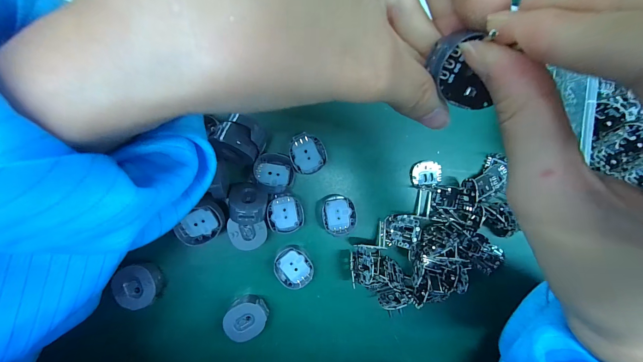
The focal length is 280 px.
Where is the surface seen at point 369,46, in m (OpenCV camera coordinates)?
(0.012, -0.034, 0.072)

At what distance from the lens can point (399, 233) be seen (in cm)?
20.8

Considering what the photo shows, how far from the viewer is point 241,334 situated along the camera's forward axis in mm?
191

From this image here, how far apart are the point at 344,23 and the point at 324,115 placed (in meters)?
0.146

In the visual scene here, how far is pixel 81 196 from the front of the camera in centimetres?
6.1

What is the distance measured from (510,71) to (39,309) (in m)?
0.183

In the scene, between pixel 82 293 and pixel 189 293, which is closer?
pixel 82 293

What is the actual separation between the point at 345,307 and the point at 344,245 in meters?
0.049

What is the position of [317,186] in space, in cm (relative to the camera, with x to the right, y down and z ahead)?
(-0.3, 0.4, 21.4)

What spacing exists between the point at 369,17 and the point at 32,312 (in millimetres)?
155

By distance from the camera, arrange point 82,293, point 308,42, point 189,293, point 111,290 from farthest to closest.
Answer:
1. point 189,293
2. point 111,290
3. point 82,293
4. point 308,42

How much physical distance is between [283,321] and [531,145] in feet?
0.631

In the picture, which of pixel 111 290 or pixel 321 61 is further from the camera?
pixel 111 290

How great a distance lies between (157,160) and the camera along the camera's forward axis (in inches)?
3.79

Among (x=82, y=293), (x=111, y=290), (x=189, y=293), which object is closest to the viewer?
(x=82, y=293)

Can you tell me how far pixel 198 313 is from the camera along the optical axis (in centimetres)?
20.4

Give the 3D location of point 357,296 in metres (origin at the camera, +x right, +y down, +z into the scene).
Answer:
(0.028, 0.089, 0.218)

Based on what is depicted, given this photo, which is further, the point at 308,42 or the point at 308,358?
the point at 308,358

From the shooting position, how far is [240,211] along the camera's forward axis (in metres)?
0.176

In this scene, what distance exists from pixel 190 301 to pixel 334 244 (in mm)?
111

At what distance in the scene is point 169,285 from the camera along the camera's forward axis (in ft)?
0.647

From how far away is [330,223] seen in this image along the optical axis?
20.4 cm

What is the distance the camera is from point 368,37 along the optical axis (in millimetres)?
71
